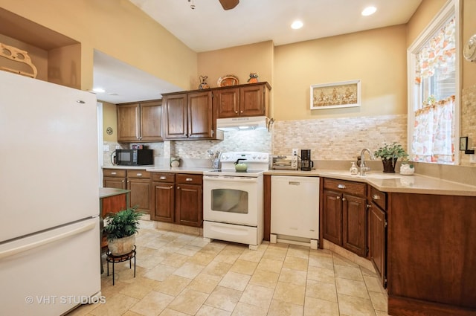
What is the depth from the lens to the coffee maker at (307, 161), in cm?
290.4
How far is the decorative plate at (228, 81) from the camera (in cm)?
341.3
